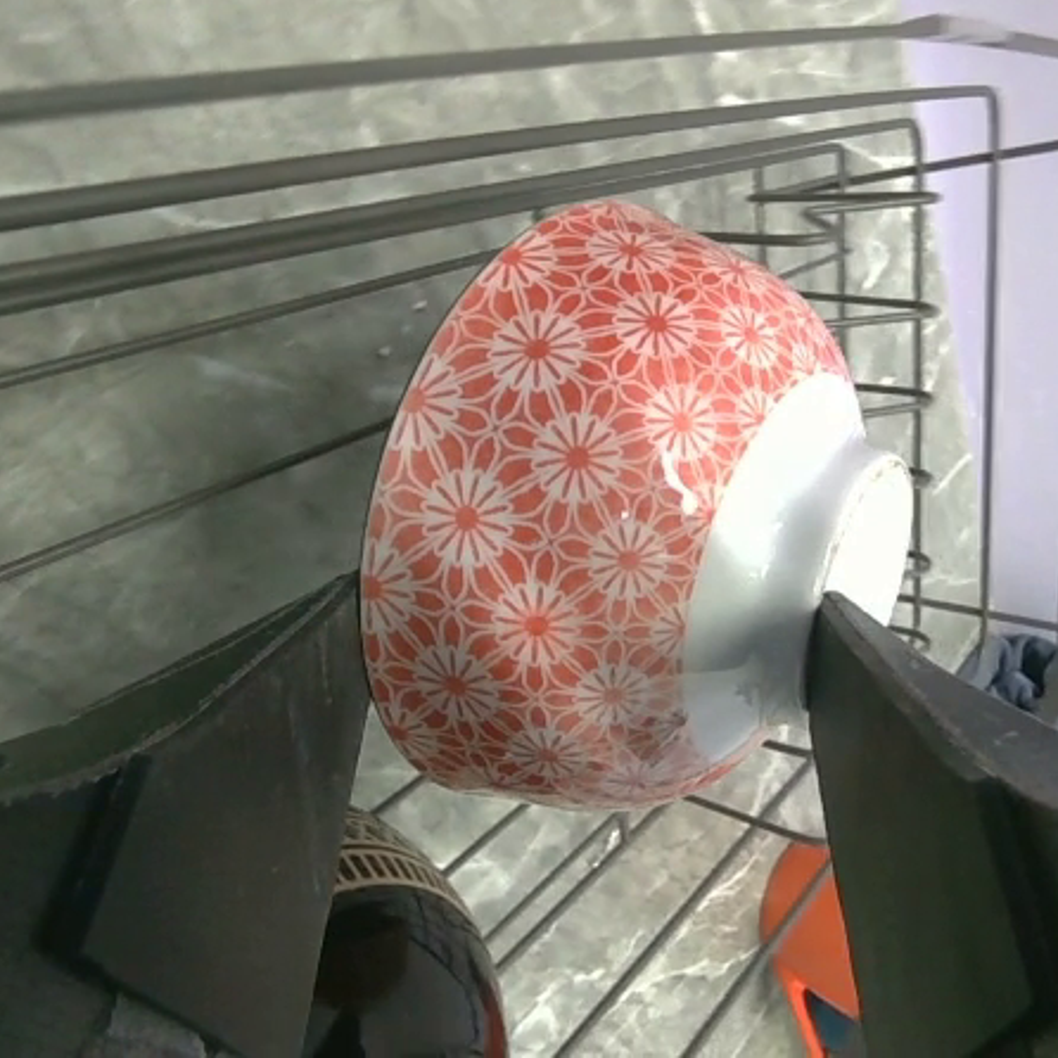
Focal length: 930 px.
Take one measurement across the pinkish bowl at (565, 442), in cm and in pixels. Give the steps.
True size ≈ 9.6 cm
Opposite edges: (507, 796), (761, 268)
Size in the image = √((761 - 507)² + (796 - 268)²) = 586 px
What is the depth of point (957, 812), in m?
0.075
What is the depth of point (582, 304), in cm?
13.7
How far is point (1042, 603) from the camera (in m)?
0.669
